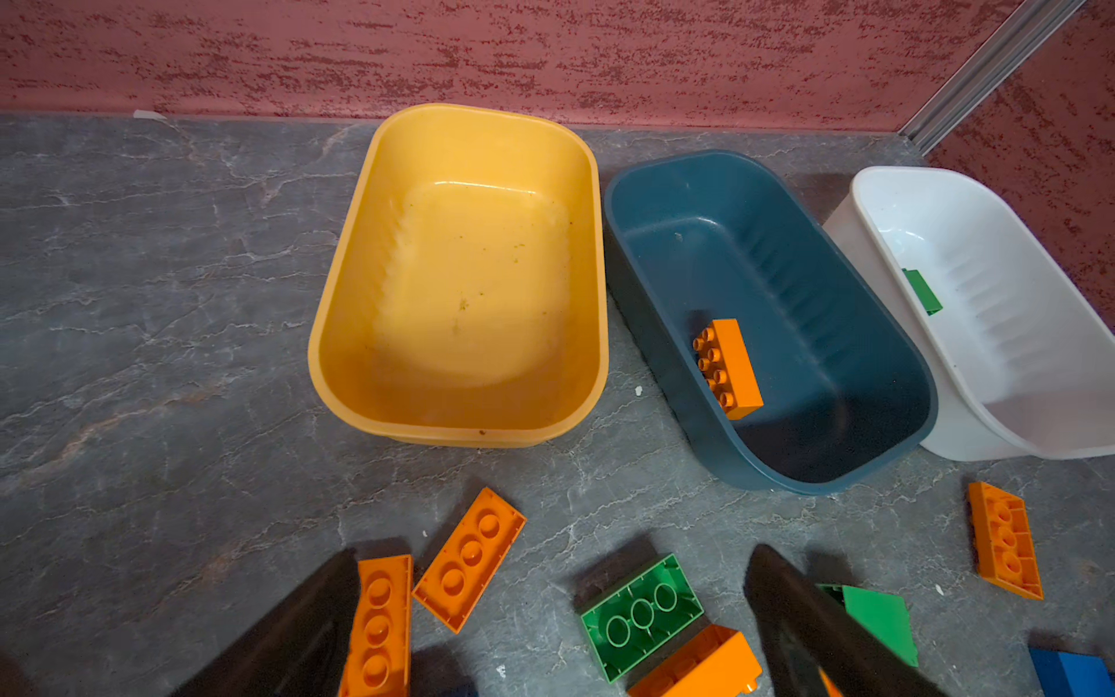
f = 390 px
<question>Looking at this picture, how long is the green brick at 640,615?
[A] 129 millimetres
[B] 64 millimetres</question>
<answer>B</answer>
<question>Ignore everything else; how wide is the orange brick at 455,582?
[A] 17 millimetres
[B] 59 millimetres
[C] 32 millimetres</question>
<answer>C</answer>
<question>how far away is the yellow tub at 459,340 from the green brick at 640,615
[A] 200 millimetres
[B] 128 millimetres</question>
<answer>A</answer>
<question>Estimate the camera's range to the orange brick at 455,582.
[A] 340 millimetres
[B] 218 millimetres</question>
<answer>B</answer>
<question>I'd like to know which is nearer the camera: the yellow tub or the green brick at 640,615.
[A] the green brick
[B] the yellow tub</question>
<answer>A</answer>
